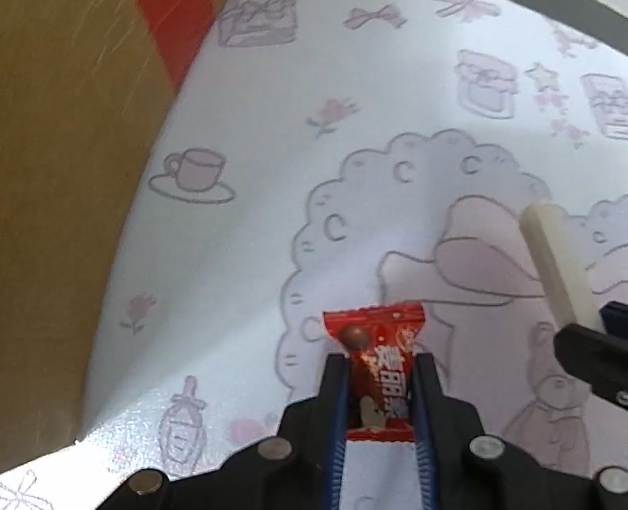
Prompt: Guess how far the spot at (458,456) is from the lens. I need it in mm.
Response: 70 mm

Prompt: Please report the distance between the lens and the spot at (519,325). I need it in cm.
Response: 15.1 cm

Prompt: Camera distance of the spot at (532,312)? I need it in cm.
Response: 15.3 cm

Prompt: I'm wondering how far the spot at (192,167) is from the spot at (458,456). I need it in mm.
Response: 135 mm

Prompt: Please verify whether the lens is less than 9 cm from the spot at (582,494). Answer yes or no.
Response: yes

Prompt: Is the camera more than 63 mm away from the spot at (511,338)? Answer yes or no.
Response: yes

